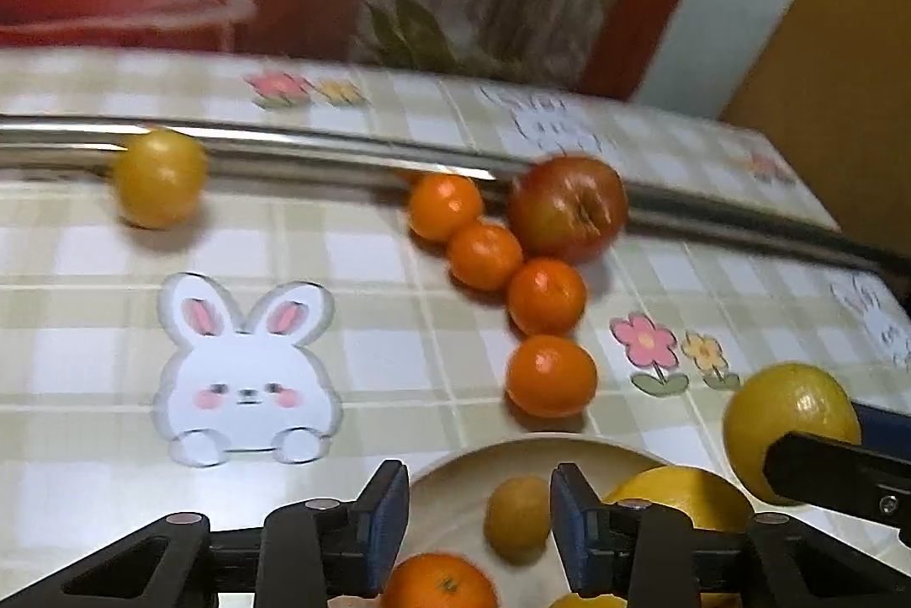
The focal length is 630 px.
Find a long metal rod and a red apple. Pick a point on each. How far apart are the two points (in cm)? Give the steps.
Long metal rod: pixel (320, 150), depth ≈ 30.7 cm
Red apple: pixel (569, 209), depth ≈ 30.0 cm
Offset across the image ≈ 12.9 cm
Depth offset = 30.7 − 30.0 = 0.7 cm
Straight-line distance = √(offset across the image² + depth offset²) = √(12.9² + 0.7²) = 12.9 cm
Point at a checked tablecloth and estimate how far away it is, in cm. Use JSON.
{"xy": [26, 348], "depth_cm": 20.2}
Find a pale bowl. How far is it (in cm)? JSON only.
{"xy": [463, 461], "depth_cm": 21.3}
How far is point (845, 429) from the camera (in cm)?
16.2
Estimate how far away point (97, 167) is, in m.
0.267
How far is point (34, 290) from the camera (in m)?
0.220
